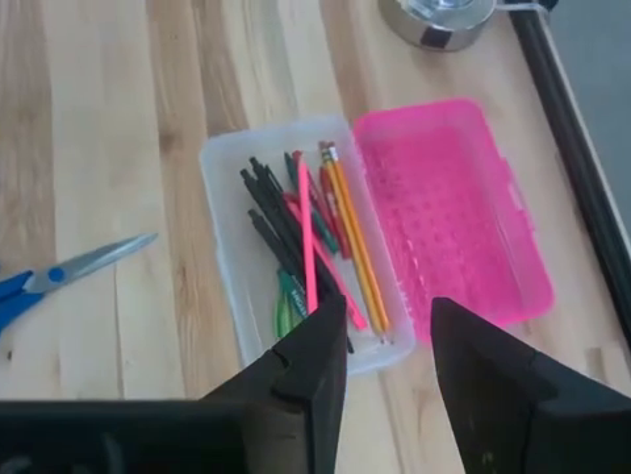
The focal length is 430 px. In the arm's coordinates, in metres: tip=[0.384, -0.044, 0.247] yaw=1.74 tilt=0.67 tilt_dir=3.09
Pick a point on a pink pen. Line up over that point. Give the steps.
Pink pen: pixel (324, 256)
Where the gripper would land: (310, 354)
Gap right in the image ≈ 0.009 m
Gap up in the image ≈ 0.080 m
Image right, in the arm's axes = (cos(yaw), sin(yaw)) = (cos(1.74), sin(1.74)) = (-0.168, 0.986)
Image up, in the arm's axes = (-sin(yaw), cos(yaw)) = (-0.986, -0.168)
Move = gap right * image right + gap up * image up = 0.009 * (-0.168, 0.986) + 0.080 * (-0.986, -0.168) = (-0.080, -0.005) m
New position = tip + move = (0.384, -0.044) + (-0.080, -0.005) = (0.304, -0.049) m
Length of the move = sqrt((-0.080)^2 + (-0.005)^2) = 0.080 m
Lined up before the move (within 0.02 m)? 0.080 >= 0.02, so no
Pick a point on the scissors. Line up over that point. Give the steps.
Scissors: pixel (4, 298)
Where the gripper would land: (310, 354)
Gap right in the image ≈ -0.234 m
Gap up in the image ≈ 0.038 m
Image right, in the arm's axes = (cos(yaw), sin(yaw)) = (cos(1.74), sin(1.74)) = (-0.168, 0.986)
Image up, in the arm's axes = (-sin(yaw), cos(yaw)) = (-0.986, -0.168)
Move = gap right * image right + gap up * image up = -0.234 * (-0.168, 0.986) + 0.038 * (-0.986, -0.168) = (0.002, -0.237) m
New position = tip + move = (0.384, -0.044) + (0.002, -0.237) = (0.386, -0.281) m
Length of the move = sqrt(0.002^2 + (-0.237)^2) = 0.237 m
Lined up before the move (within 0.02 m)? 0.237 >= 0.02, so no
